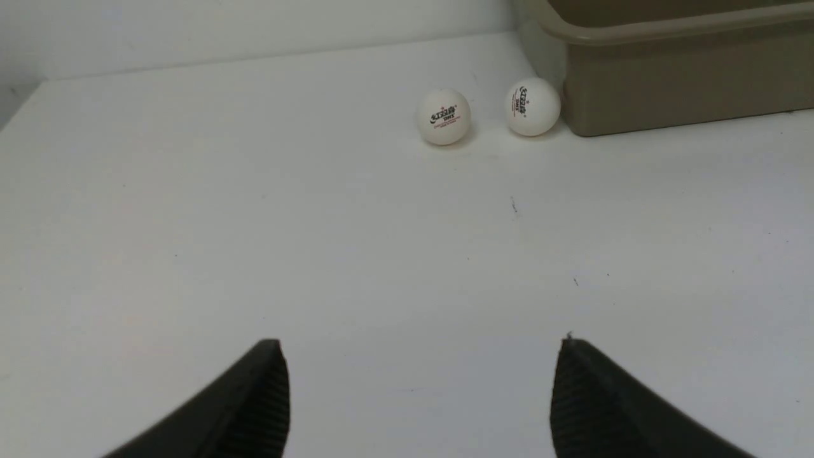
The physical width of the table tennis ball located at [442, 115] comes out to 3.9 centimeters.
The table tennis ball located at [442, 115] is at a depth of 41.2 centimeters.
